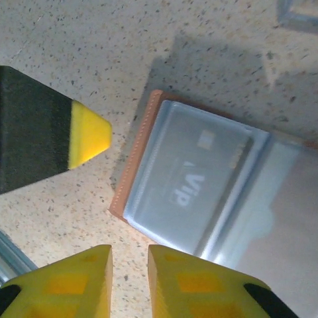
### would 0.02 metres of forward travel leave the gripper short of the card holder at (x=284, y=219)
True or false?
True

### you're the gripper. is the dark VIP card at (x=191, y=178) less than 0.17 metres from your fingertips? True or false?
True

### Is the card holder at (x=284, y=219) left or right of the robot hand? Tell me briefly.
The card holder at (x=284, y=219)? right.

